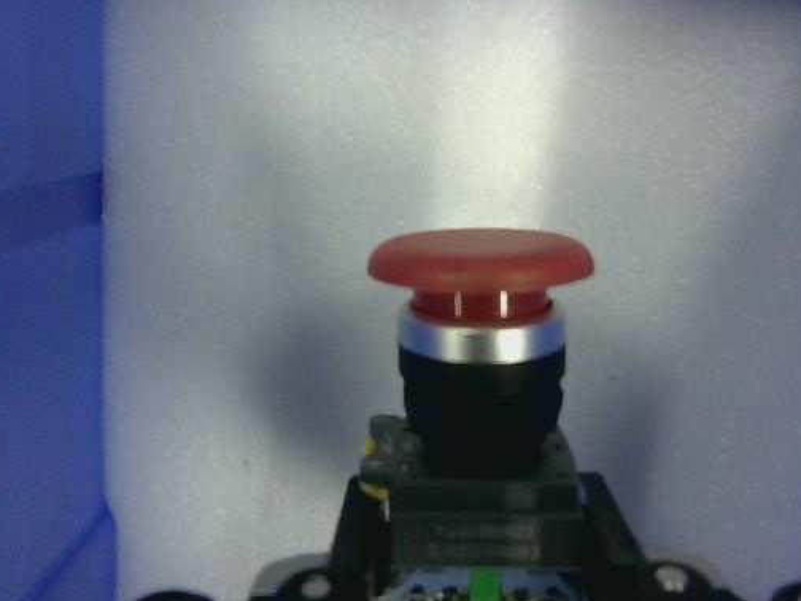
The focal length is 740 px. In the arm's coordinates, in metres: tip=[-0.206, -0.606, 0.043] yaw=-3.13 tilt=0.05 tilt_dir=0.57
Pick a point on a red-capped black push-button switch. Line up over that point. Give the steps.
Red-capped black push-button switch: pixel (480, 348)
Where the gripper would land: (474, 518)
Offset right in the picture ≈ 0.002 m
Offset up in the picture ≈ 0.045 m
Picture right, in the arm's axes = (cos(yaw), sin(yaw)) = (cos(-3.13), sin(-3.13)) = (-1.000, -0.012)
Picture up, in the arm's axes = (-sin(yaw), cos(yaw)) = (0.012, -1.000)
Move = offset right × picture right + offset up × picture up = 0.002 × (-1.000, -0.012) + 0.045 × (0.012, -1.000) = (-0.001, -0.045) m
New position = tip + move = (-0.206, -0.606) + (-0.001, -0.045) = (-0.207, -0.651) m
Distance to move = √((-0.001)² + (-0.045)²) = 0.045 m
Lined up before the move (within 0.02 m)? 0.045 ≥ 0.02, so no
